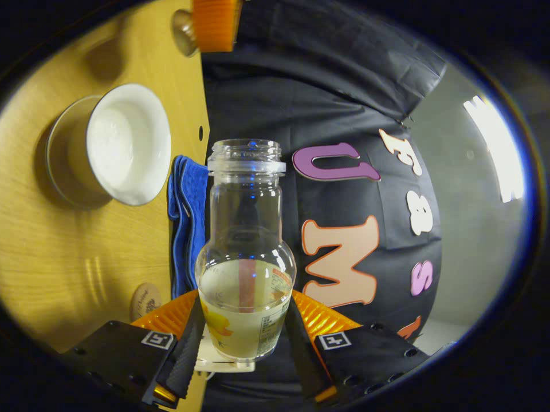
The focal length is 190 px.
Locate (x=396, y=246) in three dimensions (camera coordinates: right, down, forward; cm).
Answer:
(52.2, 18.6, 62.2)

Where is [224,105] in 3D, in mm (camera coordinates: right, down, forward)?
(-196, -488, 638)

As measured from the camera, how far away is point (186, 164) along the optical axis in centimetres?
33.3

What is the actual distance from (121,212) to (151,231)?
8.4 centimetres

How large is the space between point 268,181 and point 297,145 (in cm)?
67.0

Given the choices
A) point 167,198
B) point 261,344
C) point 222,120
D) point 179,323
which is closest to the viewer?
point 179,323

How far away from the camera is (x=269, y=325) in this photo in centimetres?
9.3

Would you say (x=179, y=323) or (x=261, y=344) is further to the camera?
(x=261, y=344)

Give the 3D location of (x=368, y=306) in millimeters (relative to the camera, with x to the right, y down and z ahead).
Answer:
(379, 427, 531)

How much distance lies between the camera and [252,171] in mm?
86

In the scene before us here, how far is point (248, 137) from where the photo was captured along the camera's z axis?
66.8cm

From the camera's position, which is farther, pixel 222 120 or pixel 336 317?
pixel 222 120

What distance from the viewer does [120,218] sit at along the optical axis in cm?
15.8

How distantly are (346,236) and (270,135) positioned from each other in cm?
52.3

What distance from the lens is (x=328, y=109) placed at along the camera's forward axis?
2.382 ft

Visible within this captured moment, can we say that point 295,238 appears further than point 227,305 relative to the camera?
Yes

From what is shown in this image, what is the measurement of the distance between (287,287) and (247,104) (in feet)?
2.587

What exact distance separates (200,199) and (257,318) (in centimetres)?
41.2

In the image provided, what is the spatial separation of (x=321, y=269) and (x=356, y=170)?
1.367 feet

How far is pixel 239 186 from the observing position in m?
0.087

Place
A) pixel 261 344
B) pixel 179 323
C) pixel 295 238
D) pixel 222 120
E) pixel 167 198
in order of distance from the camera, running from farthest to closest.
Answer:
pixel 222 120, pixel 295 238, pixel 167 198, pixel 261 344, pixel 179 323

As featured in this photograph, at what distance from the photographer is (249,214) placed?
0.091 m

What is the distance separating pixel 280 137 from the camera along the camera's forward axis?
2.277ft
